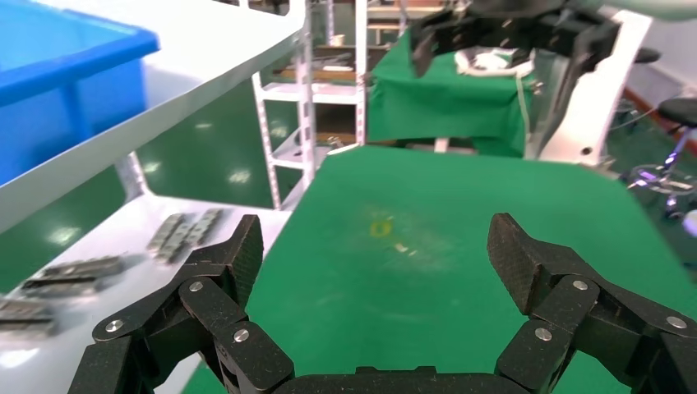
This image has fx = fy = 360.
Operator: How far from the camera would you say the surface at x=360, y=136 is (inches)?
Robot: 61.4 in
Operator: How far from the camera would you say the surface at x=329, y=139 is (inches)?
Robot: 68.0 in
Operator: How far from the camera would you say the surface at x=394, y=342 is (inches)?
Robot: 16.7 in
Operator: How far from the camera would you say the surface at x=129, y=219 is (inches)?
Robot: 31.8 in
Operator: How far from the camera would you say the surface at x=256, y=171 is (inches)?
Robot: 96.4 in
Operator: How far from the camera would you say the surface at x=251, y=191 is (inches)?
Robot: 88.6 in
